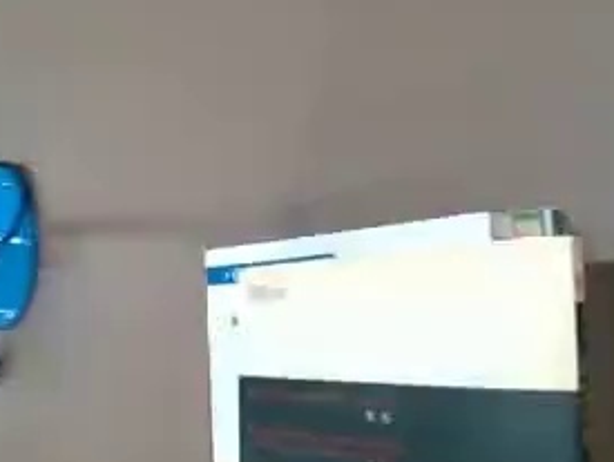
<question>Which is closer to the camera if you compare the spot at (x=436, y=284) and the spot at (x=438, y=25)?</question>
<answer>The spot at (x=436, y=284) is in front.</answer>
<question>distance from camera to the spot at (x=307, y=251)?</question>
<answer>Depth: 37.6 cm.</answer>
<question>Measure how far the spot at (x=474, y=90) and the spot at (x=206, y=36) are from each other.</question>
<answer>Somewhere around 20.4 cm.</answer>
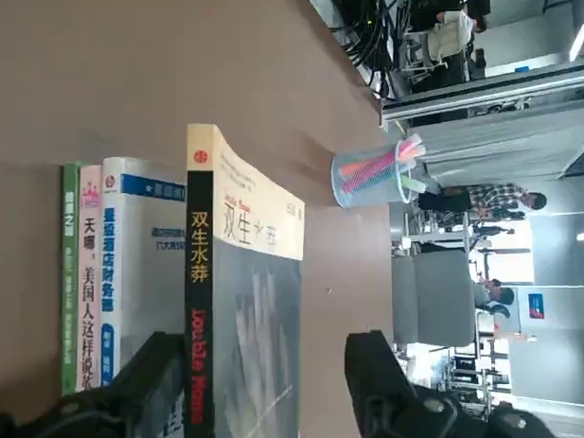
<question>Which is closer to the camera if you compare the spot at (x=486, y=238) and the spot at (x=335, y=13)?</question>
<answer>The spot at (x=335, y=13) is in front.</answer>
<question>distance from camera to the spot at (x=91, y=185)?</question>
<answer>Depth: 18.2 cm.</answer>
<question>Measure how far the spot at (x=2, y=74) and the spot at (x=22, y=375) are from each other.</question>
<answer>Somewhere around 14.1 cm.</answer>
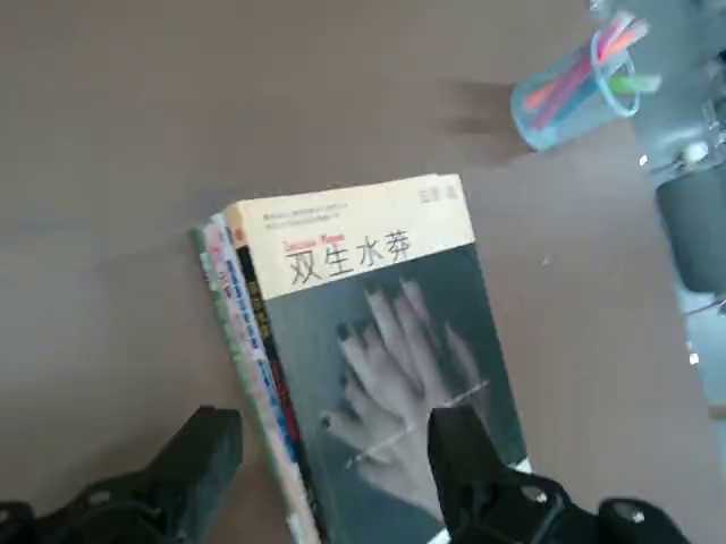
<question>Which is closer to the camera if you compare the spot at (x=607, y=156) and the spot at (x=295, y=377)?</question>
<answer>The spot at (x=295, y=377) is in front.</answer>
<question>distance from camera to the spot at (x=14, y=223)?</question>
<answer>Depth: 20.7 cm.</answer>
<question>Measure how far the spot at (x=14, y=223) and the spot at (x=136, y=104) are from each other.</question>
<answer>Somewhere around 9.2 cm.</answer>
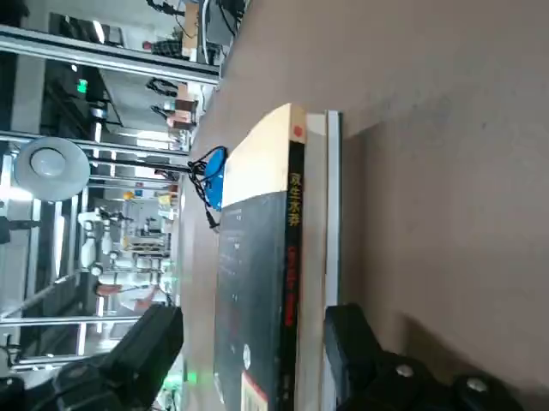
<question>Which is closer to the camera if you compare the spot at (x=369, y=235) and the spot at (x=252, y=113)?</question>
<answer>The spot at (x=369, y=235) is in front.</answer>
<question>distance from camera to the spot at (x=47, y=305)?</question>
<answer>Depth: 470.9 cm.</answer>
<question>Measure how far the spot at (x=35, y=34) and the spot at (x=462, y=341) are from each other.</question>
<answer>Somewhere around 94.2 cm.</answer>
